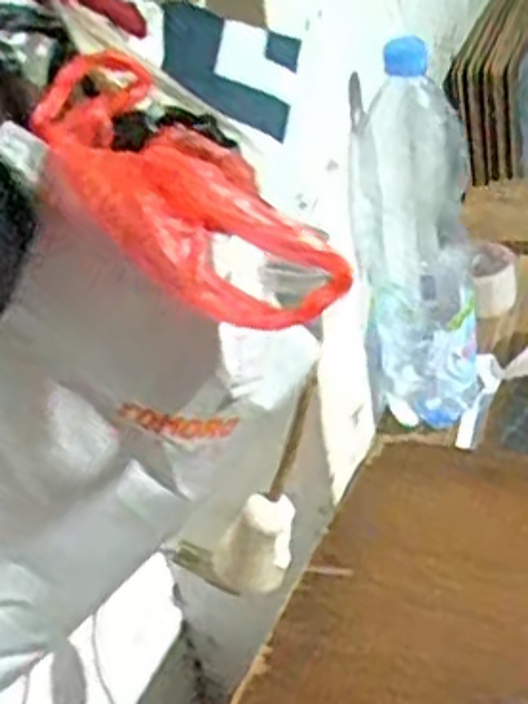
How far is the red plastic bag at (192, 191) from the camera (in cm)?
38.5
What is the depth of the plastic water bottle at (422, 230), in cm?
90.8
